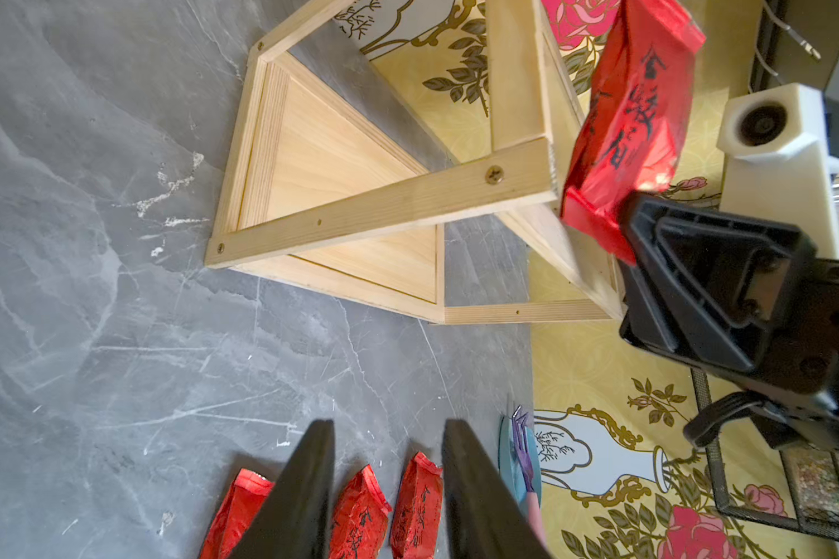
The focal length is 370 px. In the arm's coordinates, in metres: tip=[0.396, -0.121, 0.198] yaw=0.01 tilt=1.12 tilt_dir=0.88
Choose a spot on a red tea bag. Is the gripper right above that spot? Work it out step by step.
Red tea bag: pixel (248, 491)
Where the gripper would land: (103, 392)
Offset right in the picture ≈ 0.090 m
Offset up in the picture ≈ -0.065 m
Picture right, in the arm's axes = (cos(yaw), sin(yaw)) = (cos(0.01), sin(0.01)) = (1.000, 0.010)
Picture up, in the arm's axes = (-sin(yaw), cos(yaw)) = (-0.010, 1.000)
Move = offset right × picture right + offset up × picture up = 0.090 × (1.000, 0.010) + (-0.065) × (-0.010, 1.000) = (0.091, -0.064) m
New position = tip + move = (0.396, -0.121) + (0.091, -0.064) = (0.487, -0.185) m
Distance to move = √(0.091² + (-0.064)²) = 0.111 m
Lined up (within 0.02 m)? 0.111 ≥ 0.02, so no
